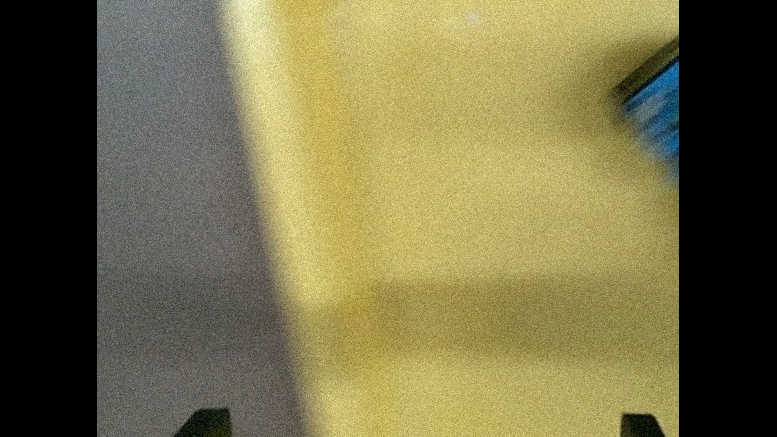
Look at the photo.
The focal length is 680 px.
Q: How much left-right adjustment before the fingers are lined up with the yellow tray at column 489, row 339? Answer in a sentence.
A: My estimate is 1.6 cm to the right.
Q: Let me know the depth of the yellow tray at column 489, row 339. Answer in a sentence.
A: It's roughly 25.6 cm from the lens.
